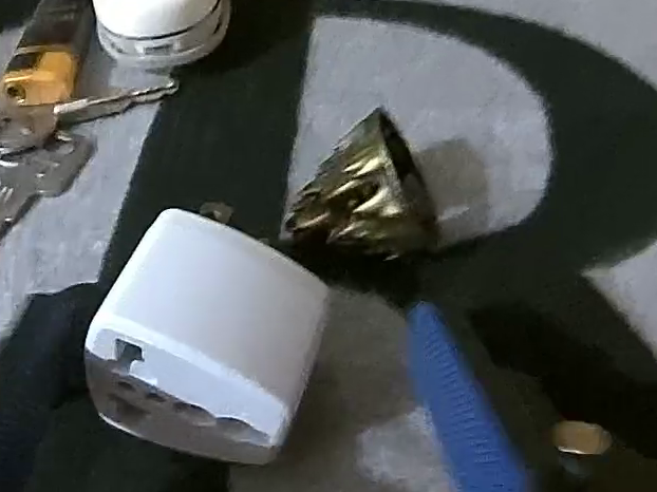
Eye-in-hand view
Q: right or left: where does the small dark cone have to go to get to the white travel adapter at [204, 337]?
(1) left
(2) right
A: 1
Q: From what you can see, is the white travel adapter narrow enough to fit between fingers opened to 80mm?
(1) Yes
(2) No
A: 1
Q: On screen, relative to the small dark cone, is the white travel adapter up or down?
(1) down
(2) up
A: 1
